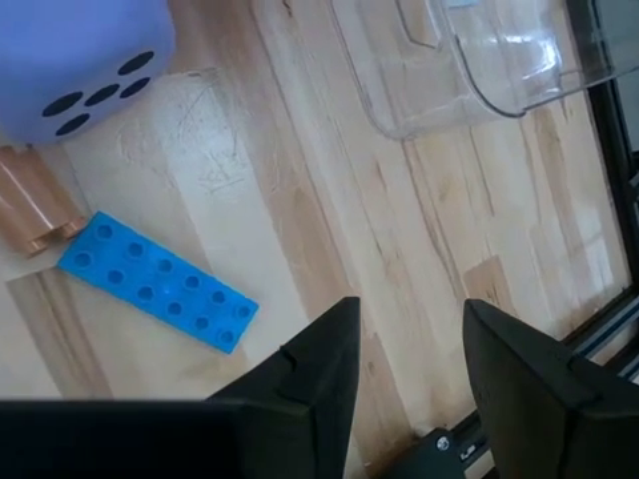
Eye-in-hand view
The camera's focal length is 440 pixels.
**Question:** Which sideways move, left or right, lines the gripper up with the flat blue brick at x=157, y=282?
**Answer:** Left.

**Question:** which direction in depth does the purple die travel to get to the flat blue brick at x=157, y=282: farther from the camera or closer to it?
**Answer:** Farther.

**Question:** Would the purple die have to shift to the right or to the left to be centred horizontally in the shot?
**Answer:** Right.

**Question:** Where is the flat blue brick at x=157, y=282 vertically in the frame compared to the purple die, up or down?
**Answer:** Down.

